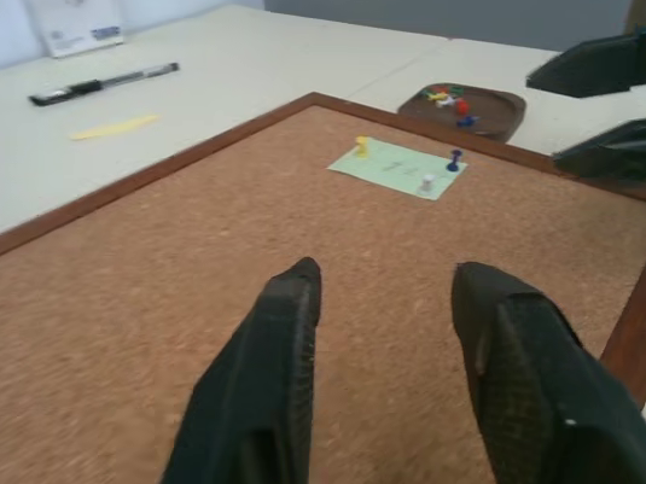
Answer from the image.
**Depth estimate for the surface at (118, 357), please. Reply in plain English.**
The depth is 19 centimeters.

**Taking 40 centimeters as the threshold, is the surface at (438, 462) beyond it from the camera?**
no

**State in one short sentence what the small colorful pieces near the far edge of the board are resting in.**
The small colorful pieces are in a brown dish.

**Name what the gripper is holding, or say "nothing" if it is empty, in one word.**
Nothing

**Find the depth of the tray at (463, 109). Reply in plain English.**
Its depth is about 37 centimeters.

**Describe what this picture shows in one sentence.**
Dark gripper fingers reach over a wood-framed cork board with a pale green note pinned to it, on a white table with a pen, a yellow strip and a brown dish of colorful pins.

